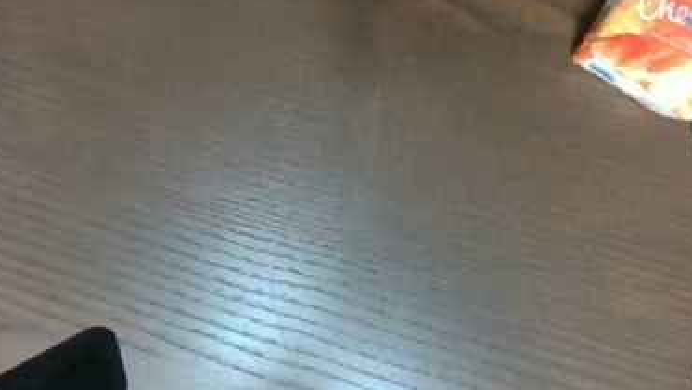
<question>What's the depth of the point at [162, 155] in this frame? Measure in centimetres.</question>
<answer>Roughly 27.0 centimetres.</answer>
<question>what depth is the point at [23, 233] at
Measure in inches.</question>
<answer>It's roughly 10.9 inches from the lens.</answer>
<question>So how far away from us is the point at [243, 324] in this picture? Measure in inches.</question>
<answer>Roughly 11.1 inches.</answer>
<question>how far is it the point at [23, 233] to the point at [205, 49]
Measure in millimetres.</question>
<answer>Looks like 112 millimetres.</answer>
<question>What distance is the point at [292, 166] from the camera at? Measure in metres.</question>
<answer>Looks like 0.269 metres.</answer>
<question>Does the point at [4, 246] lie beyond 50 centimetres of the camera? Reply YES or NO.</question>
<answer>NO</answer>
